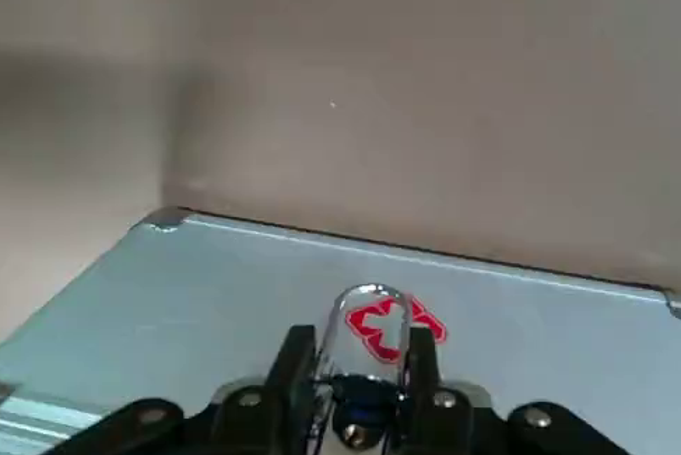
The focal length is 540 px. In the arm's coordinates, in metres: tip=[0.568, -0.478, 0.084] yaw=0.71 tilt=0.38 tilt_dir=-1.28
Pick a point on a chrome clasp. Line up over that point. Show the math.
Chrome clasp: at (369, 319)
Where the gripper would land: (363, 356)
Gap right in the image ~ -0.003 m
Gap up in the image ~ -0.007 m, after correcting for the viewing angle (in raw pixels, the point is above the landing spot)
Image right, in the arm's axes = (cos(yaw), sin(yaw)) = (cos(0.71), sin(0.71)) = (0.758, 0.652)
Image up, in the arm's axes = (-sin(yaw), cos(yaw)) = (-0.652, 0.758)
Move = gap right * image right + gap up * image up = -0.003 * (0.758, 0.652) + (-0.007) * (-0.652, 0.758) = (0.002, -0.007) m
Goal = tip + move = (0.568, -0.478) + (0.002, -0.007) = (0.570, -0.485) m
Distance to move = sqrt(0.002**2 + (-0.007)**2) = 0.007 m
Lined up before moving (within 0.02 m)? 0.007 < 0.02, so yes
